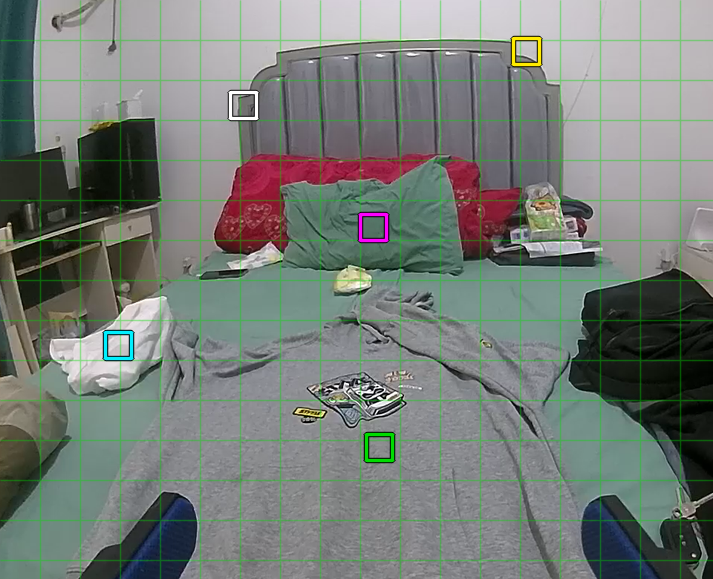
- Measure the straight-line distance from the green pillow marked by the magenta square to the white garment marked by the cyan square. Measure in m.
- 0.87 m
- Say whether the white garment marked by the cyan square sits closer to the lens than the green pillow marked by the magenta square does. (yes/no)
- yes
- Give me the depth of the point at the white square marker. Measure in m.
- 2.04 m
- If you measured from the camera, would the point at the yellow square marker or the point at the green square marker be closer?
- the point at the green square marker
